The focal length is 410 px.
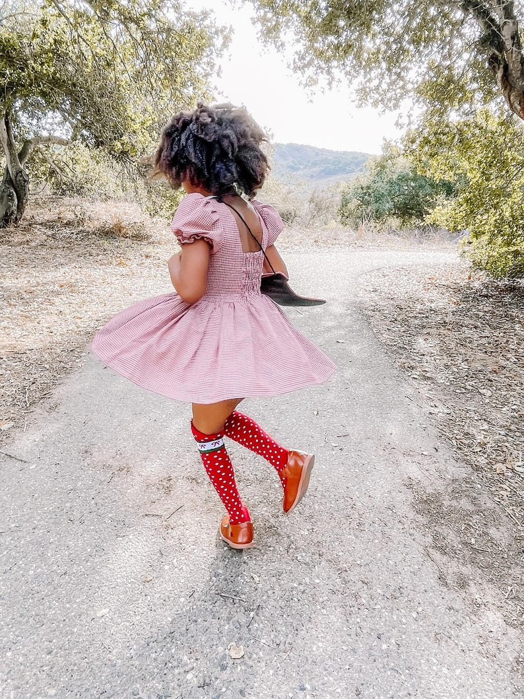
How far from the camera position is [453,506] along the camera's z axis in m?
2.18

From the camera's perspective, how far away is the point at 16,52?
647 cm

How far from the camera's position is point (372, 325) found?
4.99 metres

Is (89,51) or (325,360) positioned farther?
(89,51)

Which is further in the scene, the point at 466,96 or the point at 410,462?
the point at 466,96

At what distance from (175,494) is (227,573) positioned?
0.58 meters

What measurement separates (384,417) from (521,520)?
1.09 m

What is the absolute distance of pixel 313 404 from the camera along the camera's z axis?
320 centimetres

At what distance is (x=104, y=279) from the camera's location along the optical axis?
6.70 m

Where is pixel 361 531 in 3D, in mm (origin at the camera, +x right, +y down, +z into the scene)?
(488, 895, 1995)

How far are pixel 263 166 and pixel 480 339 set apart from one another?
385 centimetres

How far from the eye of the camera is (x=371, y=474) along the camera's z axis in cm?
241

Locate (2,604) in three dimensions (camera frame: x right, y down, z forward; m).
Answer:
(-1.01, 0.99, 1.58)

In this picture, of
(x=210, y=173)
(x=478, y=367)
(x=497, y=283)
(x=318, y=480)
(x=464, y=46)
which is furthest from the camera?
(x=497, y=283)

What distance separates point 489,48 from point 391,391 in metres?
4.58

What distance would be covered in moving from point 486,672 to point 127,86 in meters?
7.62

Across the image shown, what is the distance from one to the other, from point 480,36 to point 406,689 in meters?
6.58

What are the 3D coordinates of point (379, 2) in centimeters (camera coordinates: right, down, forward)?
(148, -439, 513)

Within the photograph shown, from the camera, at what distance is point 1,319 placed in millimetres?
4645

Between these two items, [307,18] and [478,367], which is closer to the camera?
[478,367]

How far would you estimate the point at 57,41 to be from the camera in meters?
6.10

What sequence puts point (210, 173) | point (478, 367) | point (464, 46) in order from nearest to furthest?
1. point (210, 173)
2. point (478, 367)
3. point (464, 46)

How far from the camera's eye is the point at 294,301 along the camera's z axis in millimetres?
1957
